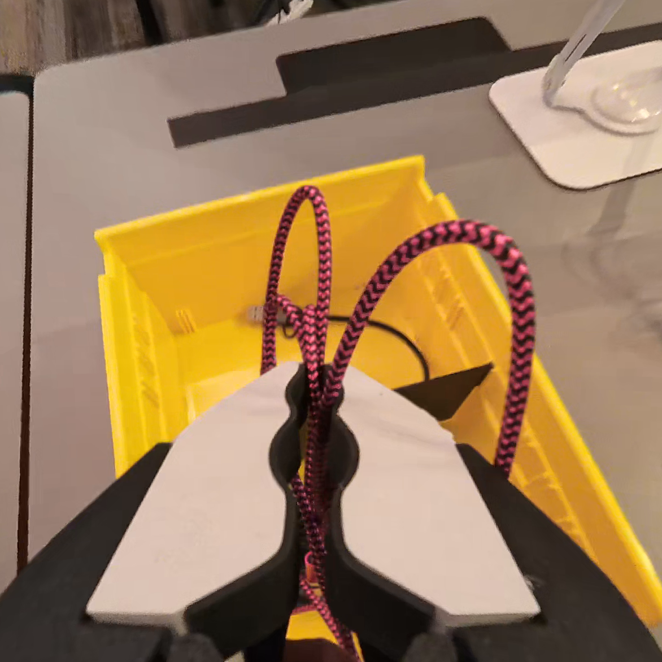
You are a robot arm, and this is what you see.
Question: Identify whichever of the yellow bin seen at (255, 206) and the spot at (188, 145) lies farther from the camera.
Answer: The spot at (188, 145) is the farther one.

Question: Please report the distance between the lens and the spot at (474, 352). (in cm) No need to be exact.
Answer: About 28 centimeters.

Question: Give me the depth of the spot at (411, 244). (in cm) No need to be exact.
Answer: Maybe 10 centimeters.

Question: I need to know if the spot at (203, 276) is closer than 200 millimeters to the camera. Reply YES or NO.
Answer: NO

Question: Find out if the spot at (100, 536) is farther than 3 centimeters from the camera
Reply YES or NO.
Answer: YES

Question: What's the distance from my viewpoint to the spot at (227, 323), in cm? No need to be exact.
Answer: It's 37 centimeters away.

